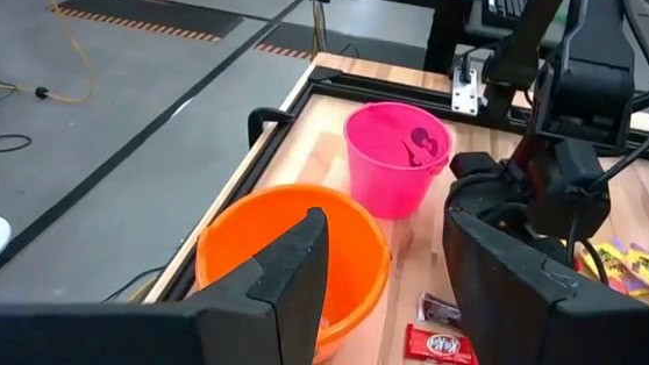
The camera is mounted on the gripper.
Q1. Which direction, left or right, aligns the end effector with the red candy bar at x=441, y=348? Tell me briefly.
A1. right

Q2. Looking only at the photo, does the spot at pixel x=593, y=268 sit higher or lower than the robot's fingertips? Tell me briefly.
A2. The spot at pixel x=593, y=268 is lower in the photo.

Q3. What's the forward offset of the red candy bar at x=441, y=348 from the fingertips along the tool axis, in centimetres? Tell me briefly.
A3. Around 21.4 centimeters to go.

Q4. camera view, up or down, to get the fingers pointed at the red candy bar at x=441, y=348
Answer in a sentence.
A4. The gripper should go down.

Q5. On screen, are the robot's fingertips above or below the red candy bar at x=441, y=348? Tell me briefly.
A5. In the photo, the robot's fingertips are above the red candy bar at x=441, y=348.

